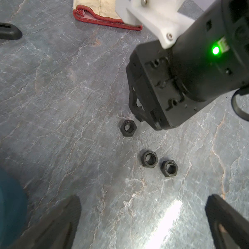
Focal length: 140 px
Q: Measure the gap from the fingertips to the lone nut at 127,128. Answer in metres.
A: About 0.124 metres.
